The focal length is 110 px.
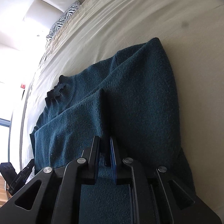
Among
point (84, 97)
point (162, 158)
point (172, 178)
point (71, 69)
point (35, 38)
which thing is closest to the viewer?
point (172, 178)

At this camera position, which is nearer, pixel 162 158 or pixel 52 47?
pixel 162 158

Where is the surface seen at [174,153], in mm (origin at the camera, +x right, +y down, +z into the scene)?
(61, 40, 88)

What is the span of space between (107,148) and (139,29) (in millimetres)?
211

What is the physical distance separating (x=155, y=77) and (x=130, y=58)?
5.0 centimetres

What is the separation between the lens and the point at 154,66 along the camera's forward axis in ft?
0.394

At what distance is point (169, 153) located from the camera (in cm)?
9.1

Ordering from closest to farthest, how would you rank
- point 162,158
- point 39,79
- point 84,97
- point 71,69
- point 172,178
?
1. point 172,178
2. point 162,158
3. point 84,97
4. point 71,69
5. point 39,79

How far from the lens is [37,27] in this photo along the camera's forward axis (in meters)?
1.025

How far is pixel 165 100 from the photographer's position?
0.342 ft

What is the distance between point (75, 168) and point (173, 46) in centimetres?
18.4

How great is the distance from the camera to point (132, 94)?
0.133 metres

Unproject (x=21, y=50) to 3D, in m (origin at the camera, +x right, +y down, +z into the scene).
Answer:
(-1.785, -1.247, 1.356)

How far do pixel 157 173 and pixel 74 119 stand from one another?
0.517ft

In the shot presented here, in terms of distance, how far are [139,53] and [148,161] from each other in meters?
0.136

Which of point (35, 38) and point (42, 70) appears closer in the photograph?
point (42, 70)

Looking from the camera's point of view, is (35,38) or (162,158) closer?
(162,158)

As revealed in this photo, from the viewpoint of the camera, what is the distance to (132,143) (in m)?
0.120

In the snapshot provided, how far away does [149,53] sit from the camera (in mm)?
126

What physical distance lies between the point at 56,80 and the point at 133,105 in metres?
0.327

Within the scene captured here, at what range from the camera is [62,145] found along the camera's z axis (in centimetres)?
19.8

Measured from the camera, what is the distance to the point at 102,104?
14.8 cm

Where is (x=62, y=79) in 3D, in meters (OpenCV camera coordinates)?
(-0.138, -0.093, 0.278)
